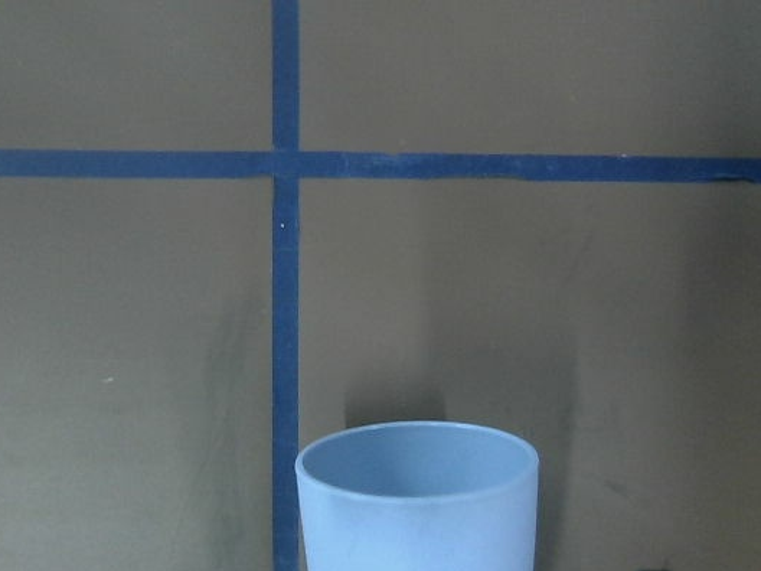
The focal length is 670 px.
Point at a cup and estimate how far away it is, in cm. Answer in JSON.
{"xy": [420, 508], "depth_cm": 18.4}
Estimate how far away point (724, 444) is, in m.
0.265
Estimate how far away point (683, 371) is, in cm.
26.2
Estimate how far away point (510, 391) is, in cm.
25.9
